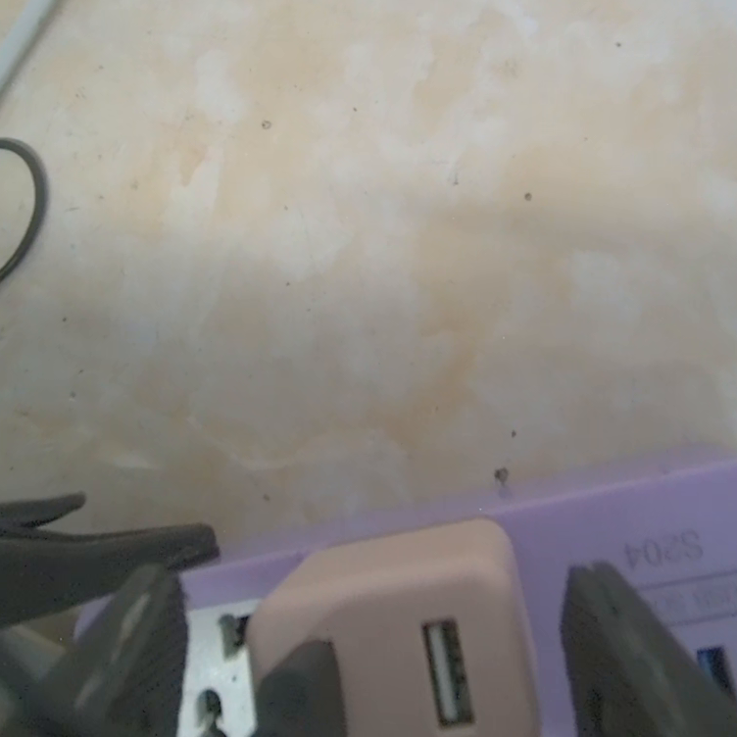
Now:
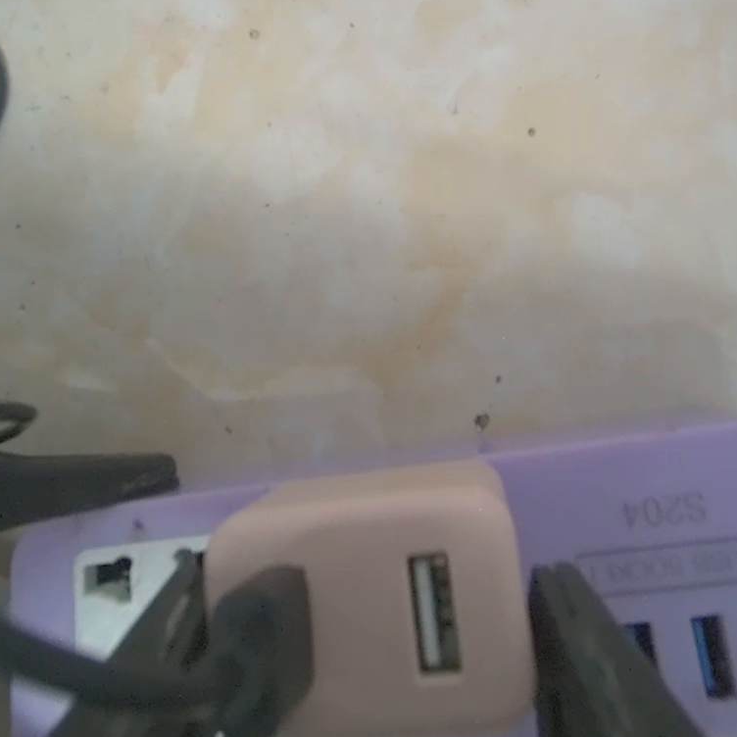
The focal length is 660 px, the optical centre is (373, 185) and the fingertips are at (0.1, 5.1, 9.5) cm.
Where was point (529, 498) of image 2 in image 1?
[537, 548]
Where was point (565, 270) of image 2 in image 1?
[568, 324]
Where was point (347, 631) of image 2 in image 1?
[380, 694]
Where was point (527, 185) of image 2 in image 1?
[528, 247]
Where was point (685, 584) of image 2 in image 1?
[688, 619]
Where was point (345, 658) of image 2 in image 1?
[379, 719]
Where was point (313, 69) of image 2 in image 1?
[321, 152]
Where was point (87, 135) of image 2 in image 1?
[121, 230]
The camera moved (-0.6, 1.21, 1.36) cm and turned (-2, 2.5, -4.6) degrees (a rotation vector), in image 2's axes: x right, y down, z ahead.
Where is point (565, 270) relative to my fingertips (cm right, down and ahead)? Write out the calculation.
Same point in image 1: (568, 324)
Lens distortion: small, but non-square pixels can throw off triangulation
Estimated depth ≈ 16.0 cm
Right of the camera ≈ 4.6 cm
Down from the camera ≈ 1.9 cm
Offset = (right, down, depth) − fingertips = (4.6, 1.9, 16.0) − (0.1, 5.1, 9.5) = (4.5, -3.2, 6.5) cm
If I closed now, would that point be between the fingertips? no
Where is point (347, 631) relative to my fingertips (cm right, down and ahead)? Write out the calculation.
Same point in image 1: (380, 694)
Lens distortion: small, but non-square pixels can throw off triangulation
Estimated depth ≈ 8.1 cm
Right of the camera ≈ -0.3 cm
Down from the camera ≈ 5.1 cm
Offset = (right, down, depth) − fingertips = (-0.3, 5.1, 8.1) − (0.1, 5.1, 9.5) = (-0.4, 0.0, -1.4) cm
If I closed now, would that point be between the fingertips? yes
